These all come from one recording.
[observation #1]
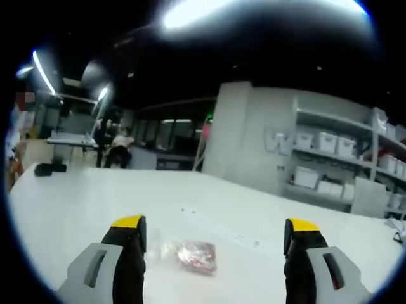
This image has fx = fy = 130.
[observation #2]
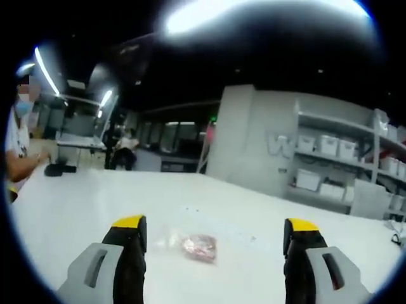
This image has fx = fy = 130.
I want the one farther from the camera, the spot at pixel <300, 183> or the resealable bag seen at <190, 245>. the spot at pixel <300, 183>
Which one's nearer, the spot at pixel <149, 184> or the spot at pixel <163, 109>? the spot at pixel <149, 184>
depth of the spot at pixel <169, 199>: 0.46 metres
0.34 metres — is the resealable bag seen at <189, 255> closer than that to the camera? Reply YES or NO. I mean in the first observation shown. YES
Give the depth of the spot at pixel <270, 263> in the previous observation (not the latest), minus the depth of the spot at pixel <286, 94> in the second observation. -2.19 metres
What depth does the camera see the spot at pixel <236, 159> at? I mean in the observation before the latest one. 2.59 metres
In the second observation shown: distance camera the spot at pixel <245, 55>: 1.78 metres
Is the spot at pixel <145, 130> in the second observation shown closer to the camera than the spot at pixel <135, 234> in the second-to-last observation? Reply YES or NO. NO
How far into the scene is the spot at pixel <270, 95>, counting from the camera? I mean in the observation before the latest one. 2.51 metres
